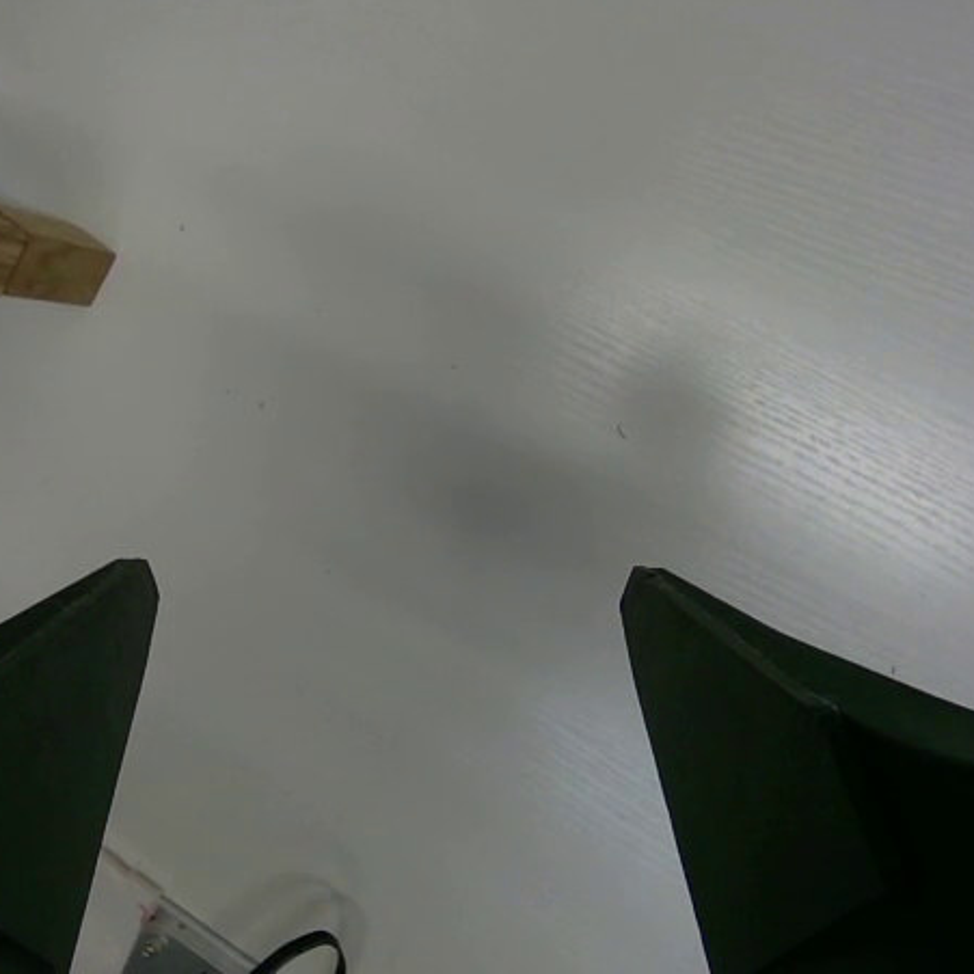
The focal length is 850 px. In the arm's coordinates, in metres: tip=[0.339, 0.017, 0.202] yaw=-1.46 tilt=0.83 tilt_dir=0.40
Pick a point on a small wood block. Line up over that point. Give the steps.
Small wood block: pixel (63, 266)
Where the gripper would land: (541, 485)
Gap right in the picture ≈ -0.211 m
Gap up in the picture ≈ 0.097 m
Picture right, in the arm's axes = (cos(yaw), sin(yaw)) = (cos(-1.46), sin(-1.46)) = (0.111, -0.994)
Picture up, in the arm's axes = (-sin(yaw), cos(yaw)) = (0.994, 0.111)
Move = gap right * picture right + gap up * picture up = -0.211 * (0.111, -0.994) + 0.097 * (0.994, 0.111) = (0.073, 0.221) m
Target = tip + move = (0.339, 0.017) + (0.073, 0.221) = (0.412, 0.238) m
Distance to move = sqrt(0.073^2 + 0.221^2) = 0.233 m
Already lined up (within 0.02 m)? 0.233 >= 0.02, so no
